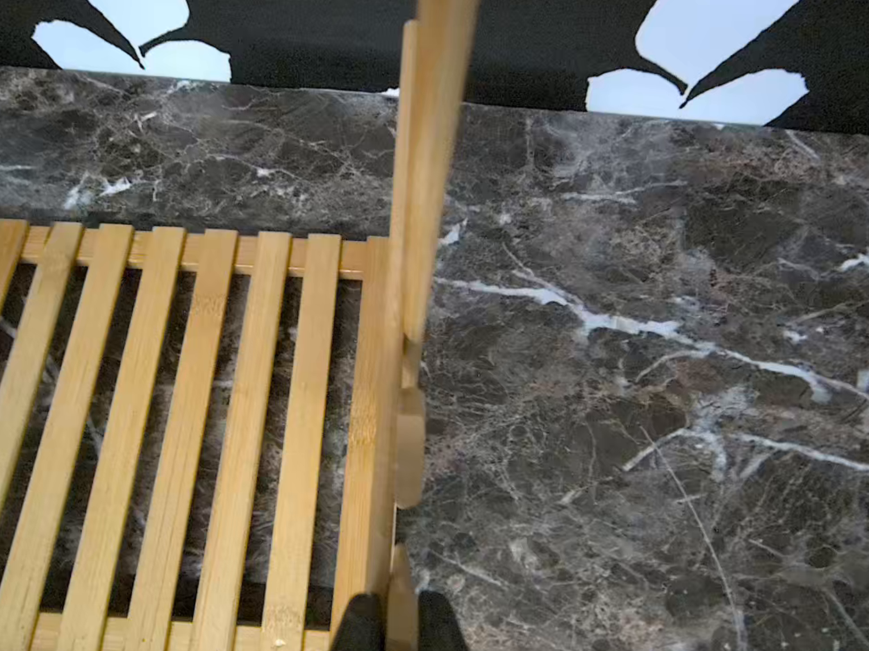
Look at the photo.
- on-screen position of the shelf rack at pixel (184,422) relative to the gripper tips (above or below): above
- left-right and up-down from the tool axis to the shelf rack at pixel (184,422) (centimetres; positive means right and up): (-10.9, -5.4)
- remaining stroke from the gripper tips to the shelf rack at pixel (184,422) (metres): 0.137
